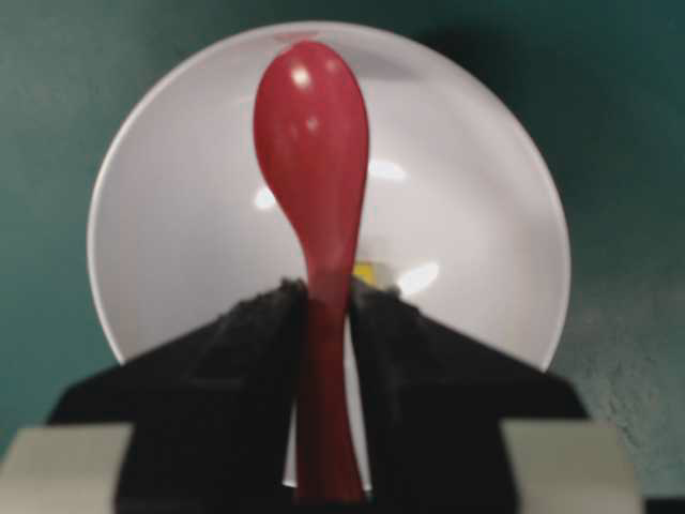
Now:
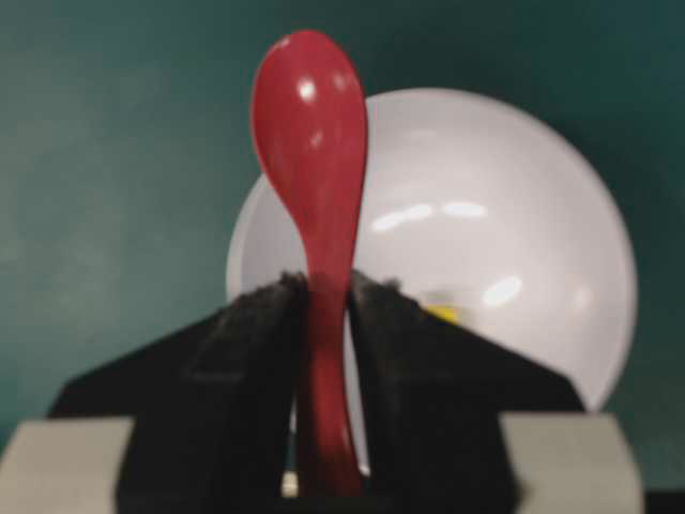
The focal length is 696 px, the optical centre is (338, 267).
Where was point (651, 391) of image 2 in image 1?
[592, 331]
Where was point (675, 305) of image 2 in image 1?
[624, 238]
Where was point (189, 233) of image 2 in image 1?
[51, 179]
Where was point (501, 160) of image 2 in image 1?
[416, 99]
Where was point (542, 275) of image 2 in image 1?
[470, 226]
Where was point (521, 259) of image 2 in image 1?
[447, 205]
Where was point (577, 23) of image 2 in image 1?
out of view
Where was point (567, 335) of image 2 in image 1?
[498, 303]
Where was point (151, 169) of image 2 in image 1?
out of view
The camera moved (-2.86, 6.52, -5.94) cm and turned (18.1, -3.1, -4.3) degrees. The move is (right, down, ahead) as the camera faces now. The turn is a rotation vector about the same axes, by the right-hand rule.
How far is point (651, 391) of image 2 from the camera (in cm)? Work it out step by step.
Same point in image 1: (592, 331)
Lens distortion: small
With the camera's turn undone = (592, 331) rotated by (-18.1, 3.1, 4.3) degrees = (646, 595)
Disparity in y = 595 − 391 = 204 px
Pixels from centre = 595 − 267 = 328 px
Depth = (focal length × move down − pixels from centre × move ahead) / disparity = (696 × 6.52 − 328 × (-5.94)) / 204 = (4537.92 − (-1948.32)) / 204 = 6486.24 / 204 = 31.8 cm
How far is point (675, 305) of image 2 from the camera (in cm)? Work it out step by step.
Same point in image 1: (624, 238)
Lens distortion: small
With the camera's turn undone = (624, 238) rotated by (-18.1, 3.1, 4.3) degrees = (676, 490)
Disparity in y = 490 − 305 = 185 px
Pixels from centre = 490 − 267 = 223 px
Depth = (focal length × move down − pixels from centre × move ahead) / disparity = (696 × 6.52 − 223 × (-5.94)) / 185 = (4537.92 − (-1324.62)) / 185 = 5862.54 / 185 = 31.7 cm
